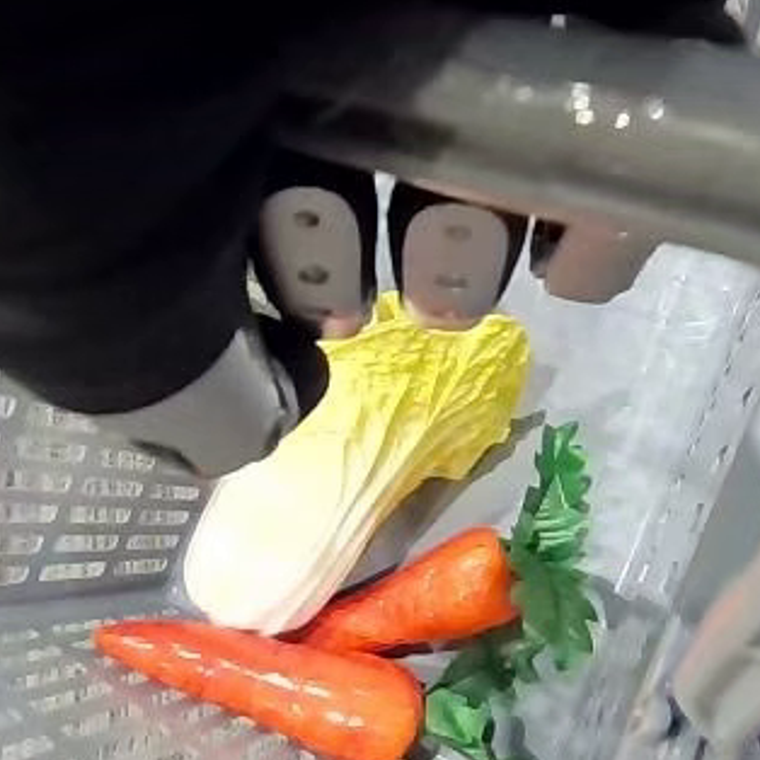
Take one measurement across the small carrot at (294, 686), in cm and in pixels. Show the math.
Real size: about 13.8 cm
Edges: (110, 625), (418, 728)
Size in pixels = sqrt((418 - 110)^2 + (728 - 625)^2) = 325 px
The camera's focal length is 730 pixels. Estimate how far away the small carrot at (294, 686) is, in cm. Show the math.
Depth = focal length * real size / size in pixels = 730 * 13.8 / 325 = 31.0 cm
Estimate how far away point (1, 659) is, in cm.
28.4
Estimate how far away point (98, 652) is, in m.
0.31
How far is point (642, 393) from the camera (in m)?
0.33
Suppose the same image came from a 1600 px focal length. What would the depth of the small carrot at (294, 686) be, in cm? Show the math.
Depth = focal length * real size / size in pixels = 1600 * 13.8 / 325 = 67.9 cm
